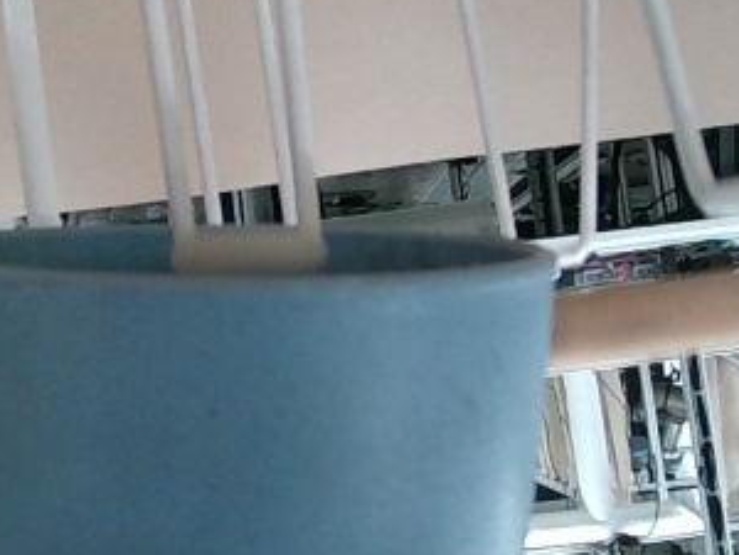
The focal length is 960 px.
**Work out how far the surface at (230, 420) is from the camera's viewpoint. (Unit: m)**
Estimated at 0.090m.

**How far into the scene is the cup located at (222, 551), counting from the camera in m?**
Depth: 0.094m.

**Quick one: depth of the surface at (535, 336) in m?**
The depth is 0.109m.

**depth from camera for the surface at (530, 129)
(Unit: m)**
It's roughly 0.789m from the lens.

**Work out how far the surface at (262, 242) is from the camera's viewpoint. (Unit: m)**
The camera is 0.136m from the surface at (262, 242).

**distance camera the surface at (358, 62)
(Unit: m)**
Depth: 0.559m.

